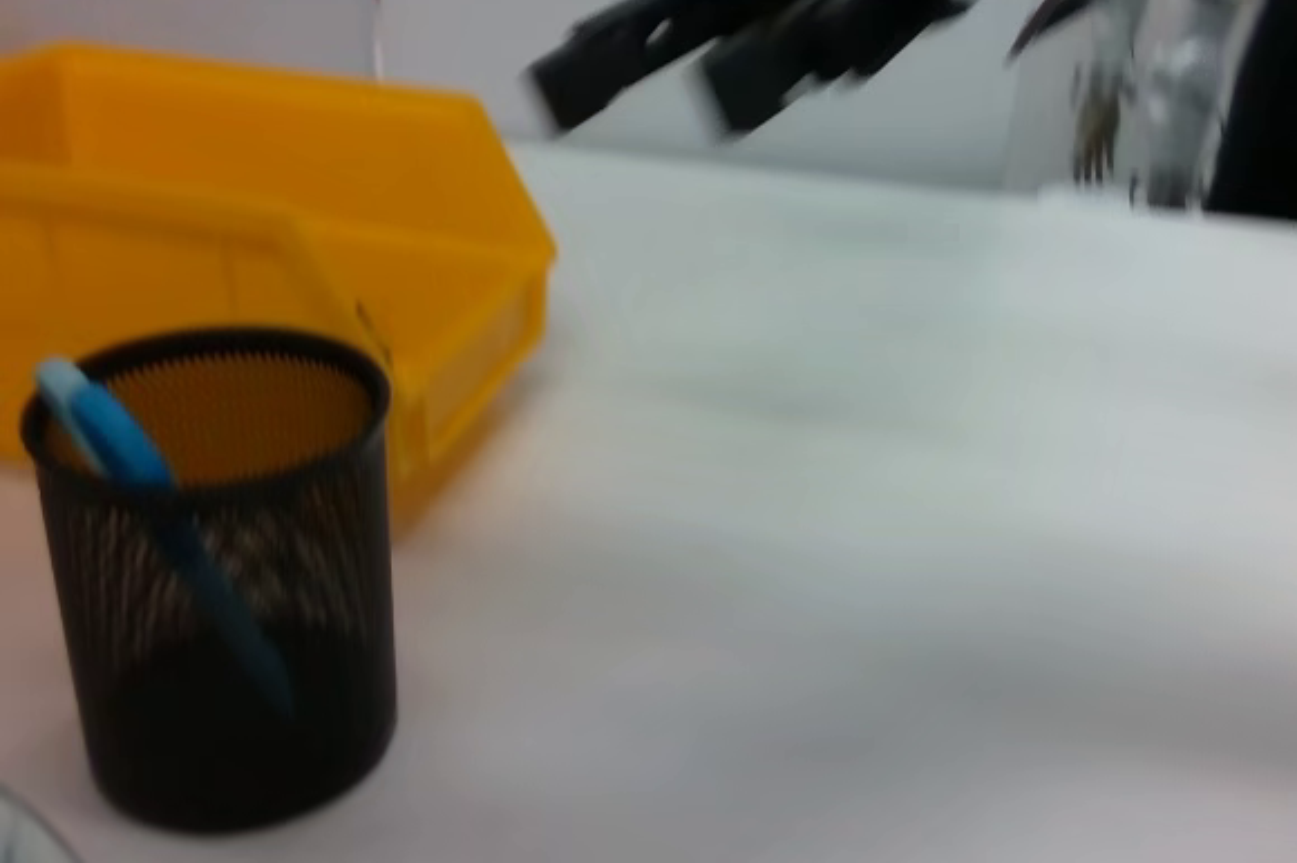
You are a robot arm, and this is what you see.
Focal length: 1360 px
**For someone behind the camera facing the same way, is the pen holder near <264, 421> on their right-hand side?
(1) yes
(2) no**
2

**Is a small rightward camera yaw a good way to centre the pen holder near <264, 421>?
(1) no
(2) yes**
1

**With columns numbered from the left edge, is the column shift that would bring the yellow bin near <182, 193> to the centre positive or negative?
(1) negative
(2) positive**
2

